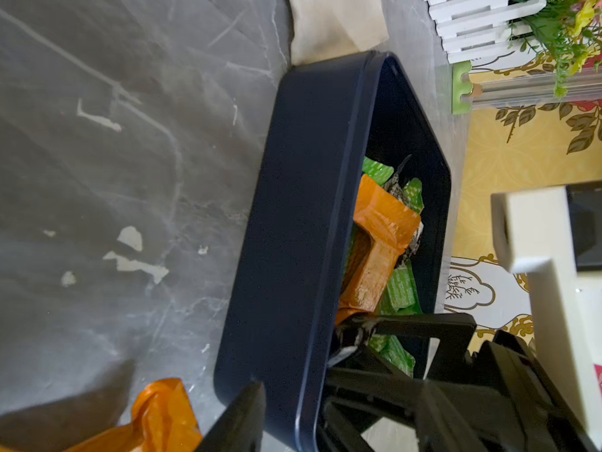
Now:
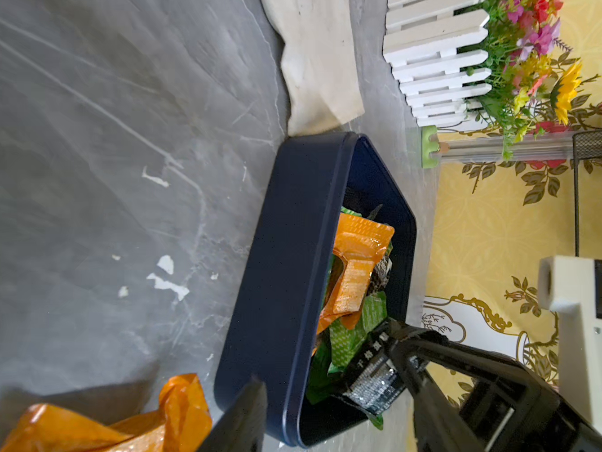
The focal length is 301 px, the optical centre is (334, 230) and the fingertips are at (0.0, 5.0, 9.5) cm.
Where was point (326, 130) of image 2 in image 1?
[342, 55]
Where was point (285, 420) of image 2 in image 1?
[299, 426]
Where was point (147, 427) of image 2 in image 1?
[117, 451]
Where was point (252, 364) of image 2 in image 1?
[256, 354]
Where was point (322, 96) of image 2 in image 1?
[334, 9]
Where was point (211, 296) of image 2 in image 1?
[201, 275]
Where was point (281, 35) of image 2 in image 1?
out of view
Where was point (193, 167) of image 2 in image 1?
[158, 104]
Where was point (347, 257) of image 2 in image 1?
[371, 236]
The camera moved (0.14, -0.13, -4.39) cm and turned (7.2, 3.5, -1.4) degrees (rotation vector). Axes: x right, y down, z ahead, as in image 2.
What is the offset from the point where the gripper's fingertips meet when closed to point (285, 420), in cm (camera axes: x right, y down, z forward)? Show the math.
Match in image 1: (299, 426)
Lens distortion: small
Without the rotation = (299, 426) rotated by (-7.2, -3.5, 1.4) degrees = (270, 486)
Shift in y = 486 − 420 = 66 px
Pixels from centre = 486 − 230 = 256 px
Depth = (focal length × move down − pixels from centre × move ahead) ÷ shift = (301 × (-0.13) − 256 × (-4.39)) ÷ 66 = (-39.13 − (-1123.84)) ÷ 66 = 1084.71 ÷ 66 = 16.4 cm
Right of the camera ≈ -2.7 cm
Down from the camera ≈ 9.7 cm
From the fingertips = (right, down, depth) − fingertips = (-2.7, 9.7, 16.4) − (0.0, 5.0, 9.5) = (-2.7, 4.7, 6.9) cm
Between the fingers? no
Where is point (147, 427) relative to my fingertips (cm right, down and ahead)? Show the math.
Match in image 1: (117, 451)
Lens distortion: small
Without the rotation = (117, 451) rotated by (-7.2, -3.5, 1.4) degrees = (53, 523)
Shift in y = 523 − 427 = 96 px
Pixels from centre = 523 − 230 = 293 px
Depth = (focal length × move down − pixels from centre × move ahead) ÷ shift = (301 × (-0.13) − 293 × (-4.39)) ÷ 96 = (-39.13 − (-1286.27)) ÷ 96 = 1247.14 ÷ 96 = 13.0 cm
Right of the camera ≈ -8.1 cm
Down from the camera ≈ 8.0 cm
From the fingertips = (right, down, depth) − fingertips = (-8.1, 8.0, 13.0) − (0.0, 5.0, 9.5) = (-8.1, 3.0, 3.5) cm
Between the fingers? no
